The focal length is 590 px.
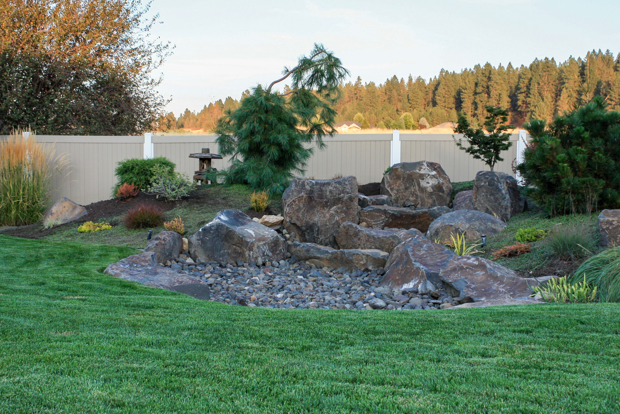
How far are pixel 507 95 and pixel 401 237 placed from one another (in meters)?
45.1

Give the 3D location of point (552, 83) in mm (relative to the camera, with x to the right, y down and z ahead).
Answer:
(20551, -10423, 48888)

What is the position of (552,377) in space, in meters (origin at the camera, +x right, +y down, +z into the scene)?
(1.16, 0.81, 2.79)

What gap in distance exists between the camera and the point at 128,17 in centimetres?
1645

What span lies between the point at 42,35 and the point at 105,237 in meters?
8.21

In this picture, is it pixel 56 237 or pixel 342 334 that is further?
pixel 56 237

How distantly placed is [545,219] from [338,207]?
330cm

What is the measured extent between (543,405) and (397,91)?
5488 cm

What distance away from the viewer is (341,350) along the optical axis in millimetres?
3350

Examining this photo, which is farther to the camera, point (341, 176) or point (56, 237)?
point (341, 176)

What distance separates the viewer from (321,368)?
116 inches

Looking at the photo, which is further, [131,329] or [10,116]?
[10,116]

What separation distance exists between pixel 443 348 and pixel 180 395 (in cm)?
157

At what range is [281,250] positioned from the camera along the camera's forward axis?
8.60 m

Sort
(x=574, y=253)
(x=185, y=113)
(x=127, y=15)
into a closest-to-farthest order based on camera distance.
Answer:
(x=574, y=253), (x=127, y=15), (x=185, y=113)

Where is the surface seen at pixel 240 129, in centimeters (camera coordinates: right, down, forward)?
(-138, -155, 1172)

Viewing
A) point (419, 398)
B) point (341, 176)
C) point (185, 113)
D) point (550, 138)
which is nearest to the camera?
point (419, 398)

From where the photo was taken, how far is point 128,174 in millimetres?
11985

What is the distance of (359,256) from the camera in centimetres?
808

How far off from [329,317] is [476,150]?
867cm

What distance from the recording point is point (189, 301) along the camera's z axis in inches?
201

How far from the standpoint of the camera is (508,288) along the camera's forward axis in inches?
236

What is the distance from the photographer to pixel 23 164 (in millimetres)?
11290
